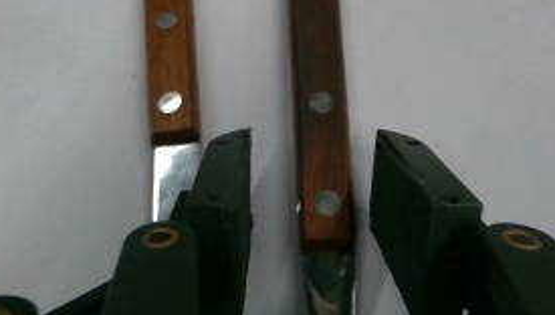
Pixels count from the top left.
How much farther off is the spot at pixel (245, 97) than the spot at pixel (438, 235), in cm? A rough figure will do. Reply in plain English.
Just about 5 cm.

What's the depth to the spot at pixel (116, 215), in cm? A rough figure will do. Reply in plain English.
It's about 11 cm away.

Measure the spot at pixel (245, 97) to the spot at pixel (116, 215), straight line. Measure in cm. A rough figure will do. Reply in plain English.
It comes to 5 cm.

